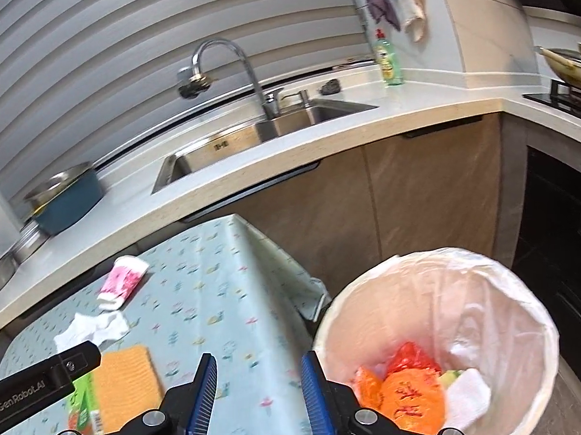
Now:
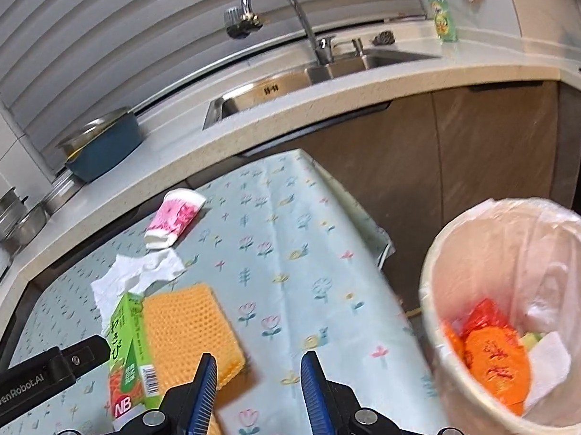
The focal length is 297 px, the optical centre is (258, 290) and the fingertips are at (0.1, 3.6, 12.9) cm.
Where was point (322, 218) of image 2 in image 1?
[237, 287]
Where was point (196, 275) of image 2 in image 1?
[137, 336]
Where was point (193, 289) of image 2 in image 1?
[133, 349]
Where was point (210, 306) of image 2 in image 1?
[144, 363]
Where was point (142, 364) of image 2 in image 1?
[92, 409]
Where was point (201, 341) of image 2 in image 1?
[135, 391]
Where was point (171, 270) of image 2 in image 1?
[118, 330]
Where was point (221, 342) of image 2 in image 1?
[147, 394]
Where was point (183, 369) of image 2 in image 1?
[119, 414]
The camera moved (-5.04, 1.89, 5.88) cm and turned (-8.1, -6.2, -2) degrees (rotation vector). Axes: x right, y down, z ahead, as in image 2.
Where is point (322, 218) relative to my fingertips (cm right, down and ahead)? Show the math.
In image 1: (237, 287)
Lens distortion: small
Without the rotation = (237, 287) rotated by (8.1, 6.2, 2) degrees = (270, 244)
Disparity in x = 270 − 322 = -52 px
Pixels from centre = 270 − 258 = 12 px
Depth = (focal length × move right − pixels from centre × move ahead) / disparity = (297 × (-5.04) − 12 × 5.88) / (-52) = (-1496.88 − 70.56) / (-52) = -1567.44 / (-52) = 30.1 cm
Right of the camera ≈ 6.8 cm
Down from the camera ≈ -7.5 cm
From the fingertips = (right, down, depth) − fingertips = (6.8, -7.5, 30.1) − (0.1, 3.6, 12.9) = (6.7, -11.1, 17.2) cm
Would closing now pinch that exact spot? no
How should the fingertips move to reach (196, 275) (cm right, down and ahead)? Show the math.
In image 1: (137, 336)
Lens distortion: too large to triangulate
Depth ≈ 32.3 cm
Right of the camera = (x − centre x) × depth / focal length = (196 − 258) × 32.3 / 297 = -6.7 cm
Down from the camera = (y − centre y) × depth / focal length = (275 − 290) × 32.3 / 297 = -1.6 cm
From the fingertips = (right, down, depth) − fingertips = (-6.7, -1.6, 32.3) − (0.1, 3.6, 12.9) = (-6.8, -5.2, 19.4) cm
Would closing now pinch that exact spot? no
